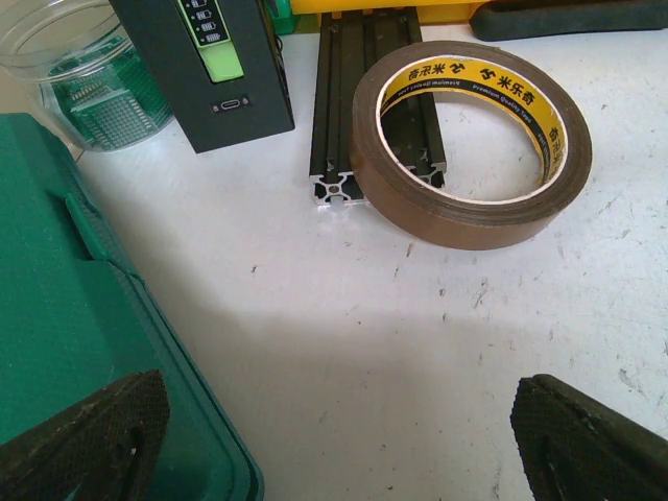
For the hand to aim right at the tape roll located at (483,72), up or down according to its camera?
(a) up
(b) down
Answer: (a) up
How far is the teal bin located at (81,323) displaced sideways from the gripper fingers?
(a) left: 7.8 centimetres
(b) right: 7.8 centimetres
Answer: (a) left: 7.8 centimetres
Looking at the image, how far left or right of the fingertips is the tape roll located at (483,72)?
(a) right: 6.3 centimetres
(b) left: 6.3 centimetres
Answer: (a) right: 6.3 centimetres
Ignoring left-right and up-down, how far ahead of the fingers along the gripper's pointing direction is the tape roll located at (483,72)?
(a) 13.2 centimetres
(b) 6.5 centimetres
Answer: (a) 13.2 centimetres
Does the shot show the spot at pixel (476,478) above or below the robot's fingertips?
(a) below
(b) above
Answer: (a) below
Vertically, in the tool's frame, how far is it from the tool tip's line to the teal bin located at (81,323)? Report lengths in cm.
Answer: up: 0.2 centimetres
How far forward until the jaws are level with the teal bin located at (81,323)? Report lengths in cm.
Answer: 2.7 centimetres
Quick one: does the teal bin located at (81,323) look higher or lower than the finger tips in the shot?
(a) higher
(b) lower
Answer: (a) higher
